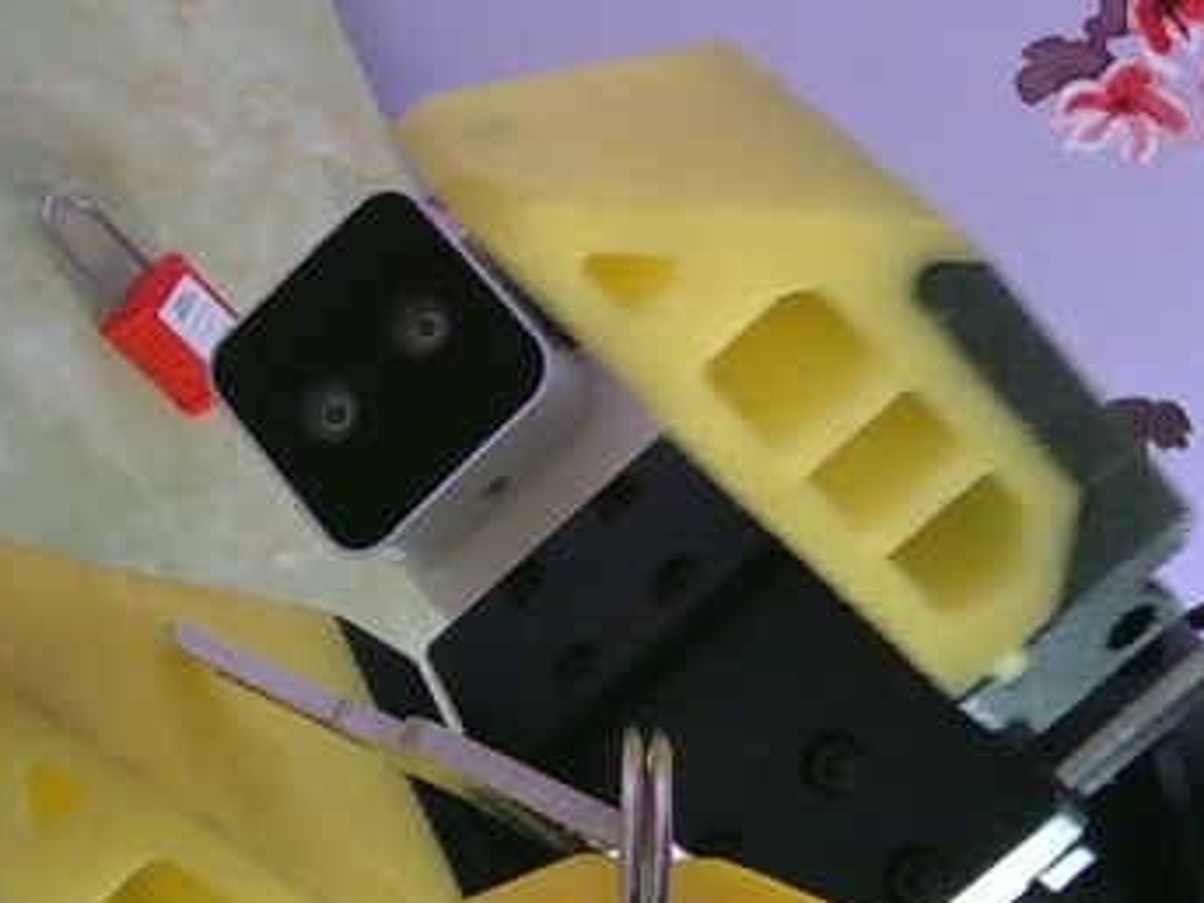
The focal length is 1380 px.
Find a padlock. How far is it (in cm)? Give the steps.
Location: (166, 316)
Endpoints: (103, 329), (177, 254)
Apparent size = sqrt((177 - 103)**2 + (329 - 254)**2) = 105 px
True size ~ 3.7 cm
Depth = focal length * true size / apparent size = 1380 * 3.7 / 105 = 48.6 cm
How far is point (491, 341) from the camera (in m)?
0.17
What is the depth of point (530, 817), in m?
0.15
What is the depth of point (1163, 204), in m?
0.61
